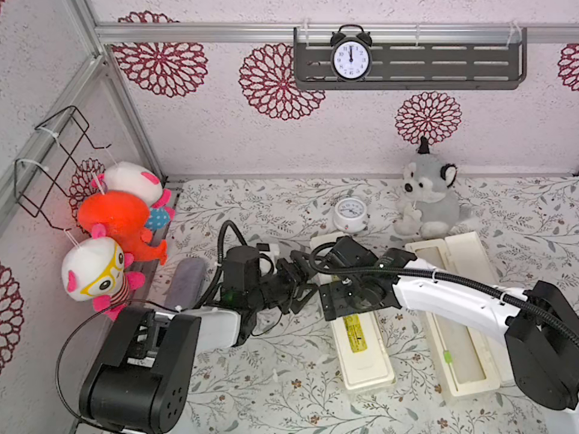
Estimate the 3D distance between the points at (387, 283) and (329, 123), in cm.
62.6
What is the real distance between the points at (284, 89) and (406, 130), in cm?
33.3
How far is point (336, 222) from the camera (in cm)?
112.1
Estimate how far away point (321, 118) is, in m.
1.144
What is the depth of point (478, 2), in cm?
91.8
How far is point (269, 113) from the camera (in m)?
1.130
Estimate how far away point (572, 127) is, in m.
1.176
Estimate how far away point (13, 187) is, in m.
0.702
